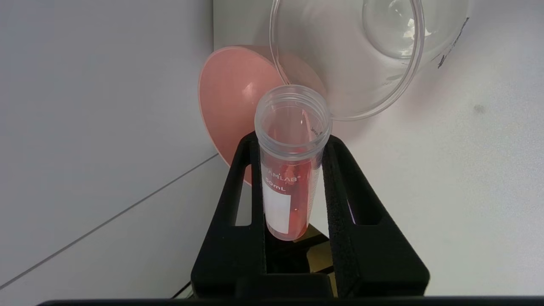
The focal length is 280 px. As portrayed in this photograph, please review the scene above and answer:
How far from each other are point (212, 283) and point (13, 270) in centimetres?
36.6

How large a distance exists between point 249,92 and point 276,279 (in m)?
0.262

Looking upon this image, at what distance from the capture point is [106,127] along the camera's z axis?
29.8 centimetres

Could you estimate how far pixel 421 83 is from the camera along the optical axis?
0.693ft

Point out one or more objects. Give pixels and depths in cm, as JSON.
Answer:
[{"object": "red tube", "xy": [291, 162], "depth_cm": 11.3}]

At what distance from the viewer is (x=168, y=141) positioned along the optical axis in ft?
1.248

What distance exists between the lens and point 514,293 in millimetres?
239

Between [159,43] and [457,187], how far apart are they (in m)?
0.321

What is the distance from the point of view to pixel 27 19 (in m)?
0.203

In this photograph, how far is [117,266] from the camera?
0.429 metres

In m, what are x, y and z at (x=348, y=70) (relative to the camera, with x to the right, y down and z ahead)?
(0.071, -0.073, 0.246)

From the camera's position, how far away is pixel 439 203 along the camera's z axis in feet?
0.812

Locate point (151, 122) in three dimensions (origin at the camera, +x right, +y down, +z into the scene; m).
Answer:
(-0.147, -0.035, 0.340)

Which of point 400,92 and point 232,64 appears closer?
point 400,92

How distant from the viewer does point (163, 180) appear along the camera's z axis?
414 millimetres

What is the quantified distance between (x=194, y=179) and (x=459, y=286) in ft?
1.281

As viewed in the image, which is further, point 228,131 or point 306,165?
point 228,131

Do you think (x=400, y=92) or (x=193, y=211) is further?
(x=193, y=211)
